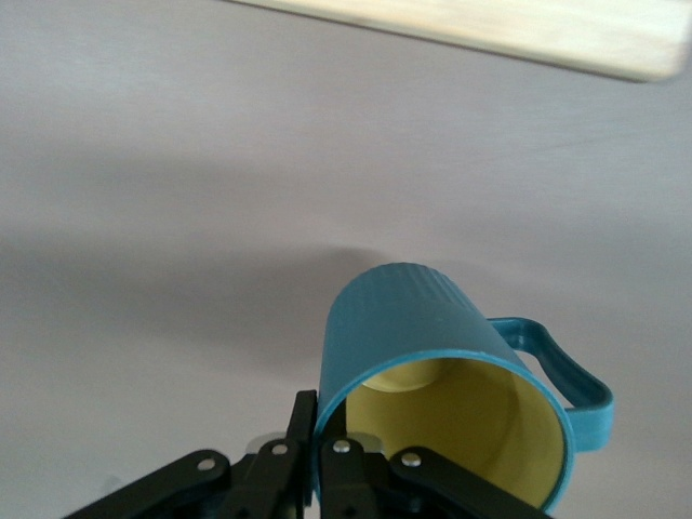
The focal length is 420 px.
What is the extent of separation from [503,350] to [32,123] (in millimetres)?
291

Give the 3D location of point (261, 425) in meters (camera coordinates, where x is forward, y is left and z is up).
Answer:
(0.299, 0.063, -0.118)

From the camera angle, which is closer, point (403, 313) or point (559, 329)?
point (403, 313)

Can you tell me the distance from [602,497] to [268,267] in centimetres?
30.1

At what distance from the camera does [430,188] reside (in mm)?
260

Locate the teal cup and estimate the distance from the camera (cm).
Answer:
(416, 331), 13.4 cm

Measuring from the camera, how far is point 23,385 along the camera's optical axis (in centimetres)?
29.7

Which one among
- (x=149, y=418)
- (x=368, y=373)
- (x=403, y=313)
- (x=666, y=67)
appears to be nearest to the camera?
(x=368, y=373)

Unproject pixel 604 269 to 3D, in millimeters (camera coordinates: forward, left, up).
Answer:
(269, -166, -6)

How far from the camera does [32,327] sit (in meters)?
0.285

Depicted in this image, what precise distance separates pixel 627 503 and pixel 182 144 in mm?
405

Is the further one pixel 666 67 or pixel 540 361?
pixel 666 67

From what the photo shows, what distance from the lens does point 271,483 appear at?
0.318 ft

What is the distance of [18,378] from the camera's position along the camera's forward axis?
29.5 cm

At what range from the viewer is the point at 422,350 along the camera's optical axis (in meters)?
0.121

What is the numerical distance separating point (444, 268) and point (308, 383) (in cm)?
12.2

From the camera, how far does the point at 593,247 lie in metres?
0.266

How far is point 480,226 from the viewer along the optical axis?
26.5cm
